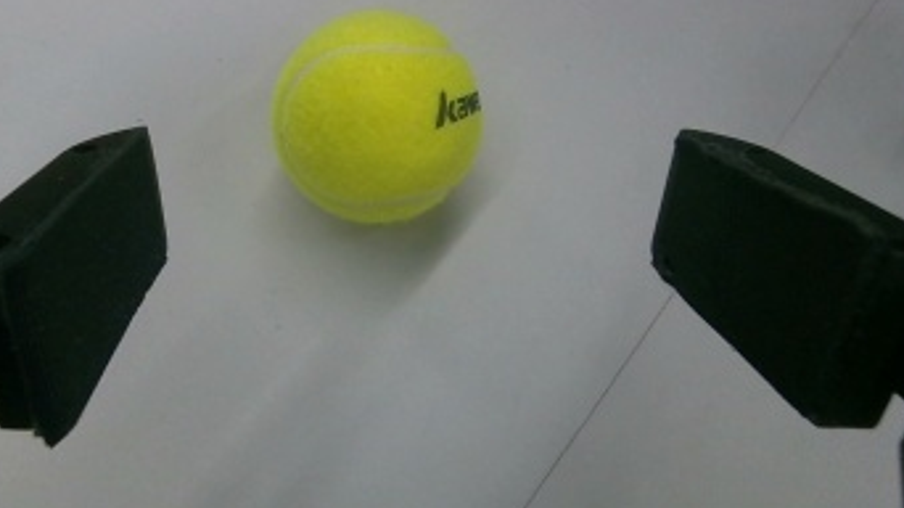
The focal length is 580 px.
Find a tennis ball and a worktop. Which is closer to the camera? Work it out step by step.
Tennis ball: at (379, 115), depth ≈ 15.3 cm
Worktop: at (603, 48), depth ≈ 24.7 cm
Depths: 15.3 < 24.7
Answer: tennis ball
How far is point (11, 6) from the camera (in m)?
0.243
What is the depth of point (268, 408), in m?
0.175
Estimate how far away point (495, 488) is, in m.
0.169
